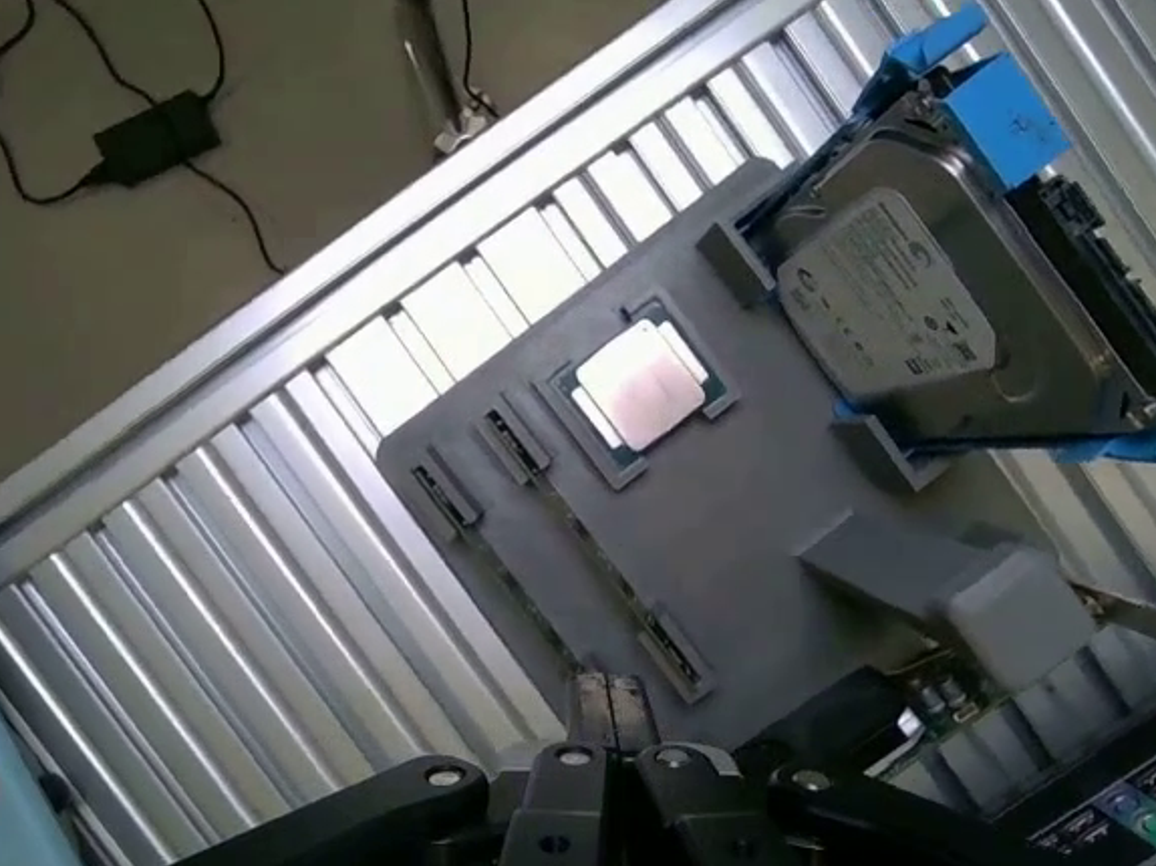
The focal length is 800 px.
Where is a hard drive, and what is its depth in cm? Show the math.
Pixel: (905, 303)
Opposite edges: (855, 125), (1051, 440)
Apparent size = √((1051 − 855)² + (440 − 125)²) = 371 px
Physical size ≈ 10.2 cm
Distance from the camera = focal length × physical size ÷ apparent size = 800 × 10.2 ÷ 371 = 22.0 cm
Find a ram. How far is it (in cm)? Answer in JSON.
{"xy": [591, 552], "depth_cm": 32.9}
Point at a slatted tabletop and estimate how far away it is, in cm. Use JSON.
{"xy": [200, 587], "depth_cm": 34.4}
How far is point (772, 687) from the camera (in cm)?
33.1
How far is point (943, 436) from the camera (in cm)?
27.3
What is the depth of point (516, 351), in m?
0.329
